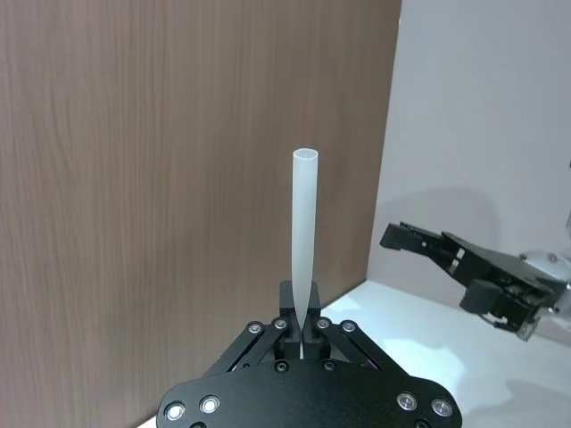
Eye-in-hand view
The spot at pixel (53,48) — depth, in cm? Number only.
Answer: 26.8
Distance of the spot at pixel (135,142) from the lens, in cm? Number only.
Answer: 33.7
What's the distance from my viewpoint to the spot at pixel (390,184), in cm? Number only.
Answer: 79.1
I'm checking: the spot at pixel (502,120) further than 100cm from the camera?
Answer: No.
